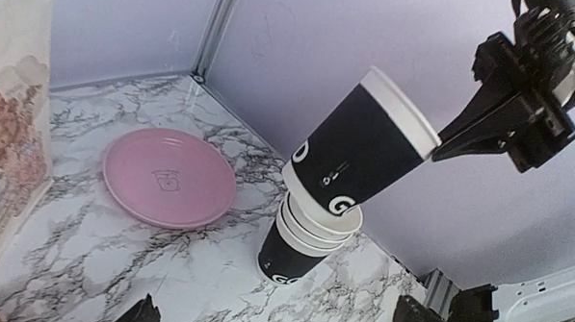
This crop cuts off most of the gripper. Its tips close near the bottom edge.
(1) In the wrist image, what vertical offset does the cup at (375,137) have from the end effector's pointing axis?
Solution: That's 0.011 m up, gripper frame.
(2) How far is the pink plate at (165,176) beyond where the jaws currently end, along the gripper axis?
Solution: Roughly 0.348 m.
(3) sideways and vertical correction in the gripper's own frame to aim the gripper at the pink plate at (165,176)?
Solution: Go 0.164 m left and 0.145 m down.
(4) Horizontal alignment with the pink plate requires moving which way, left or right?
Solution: Left, no doubt.
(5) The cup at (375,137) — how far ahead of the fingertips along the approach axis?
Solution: 0.122 m ahead.
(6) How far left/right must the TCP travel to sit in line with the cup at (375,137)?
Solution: Roughly 0.063 m right for the cup at (375,137).
